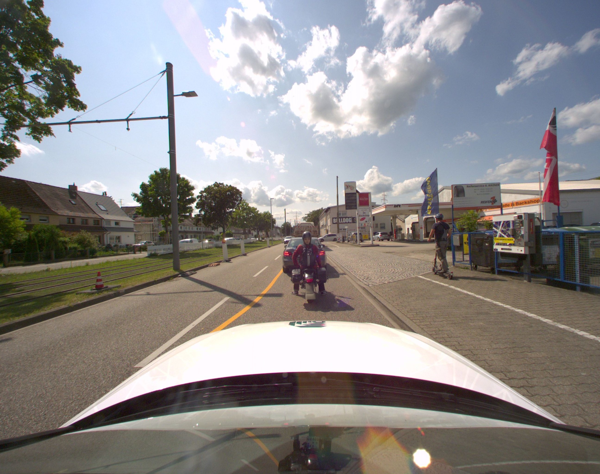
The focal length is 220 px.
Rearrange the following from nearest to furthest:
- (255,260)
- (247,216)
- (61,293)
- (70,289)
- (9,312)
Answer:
(9,312)
(61,293)
(70,289)
(255,260)
(247,216)

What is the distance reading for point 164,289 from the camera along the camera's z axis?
7.14 m

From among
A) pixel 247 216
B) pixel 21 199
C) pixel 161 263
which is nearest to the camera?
pixel 161 263

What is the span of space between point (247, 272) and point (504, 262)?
8.96 meters

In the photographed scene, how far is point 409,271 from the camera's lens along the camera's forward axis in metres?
8.17

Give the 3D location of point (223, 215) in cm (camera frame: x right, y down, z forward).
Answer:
(-1516, -379, 4212)

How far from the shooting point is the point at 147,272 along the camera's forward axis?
36.2 feet

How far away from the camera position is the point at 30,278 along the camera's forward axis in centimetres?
1066

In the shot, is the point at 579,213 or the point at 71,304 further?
the point at 579,213

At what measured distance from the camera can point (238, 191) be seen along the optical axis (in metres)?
43.8

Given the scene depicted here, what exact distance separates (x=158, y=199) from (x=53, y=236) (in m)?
9.41

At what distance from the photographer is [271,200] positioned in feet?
140

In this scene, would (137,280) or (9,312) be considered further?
(137,280)

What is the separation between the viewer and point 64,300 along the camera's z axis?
5.87m

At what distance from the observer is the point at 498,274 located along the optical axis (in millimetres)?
7331

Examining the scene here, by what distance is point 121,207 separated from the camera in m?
52.1

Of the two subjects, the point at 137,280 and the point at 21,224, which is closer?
the point at 137,280

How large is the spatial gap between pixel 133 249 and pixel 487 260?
121ft

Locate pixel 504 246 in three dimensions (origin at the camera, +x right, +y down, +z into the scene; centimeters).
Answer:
(554, 29, 622)

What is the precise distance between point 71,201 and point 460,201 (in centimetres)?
4977

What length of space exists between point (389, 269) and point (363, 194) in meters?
18.5

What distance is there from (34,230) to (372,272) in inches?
1296

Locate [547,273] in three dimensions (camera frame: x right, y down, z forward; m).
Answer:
(5.89, 0.90, 5.44)
